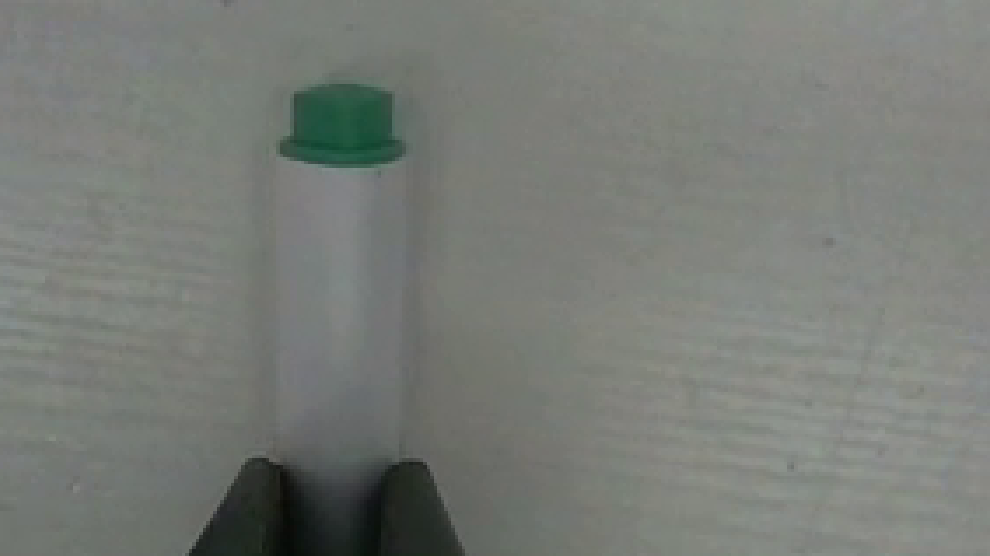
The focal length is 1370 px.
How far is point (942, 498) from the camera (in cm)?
15.4
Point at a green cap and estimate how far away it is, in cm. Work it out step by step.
Position in the image: (348, 120)
Opposite edges: (292, 125), (393, 125)
Size in the image = 393 − 292 = 101 px
Real size ≈ 1.0 cm
Distance = focal length × real size ÷ size in the image = 1370 × 1.0 ÷ 101 = 13.6 cm
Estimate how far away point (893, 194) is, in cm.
14.5
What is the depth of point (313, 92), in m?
0.140
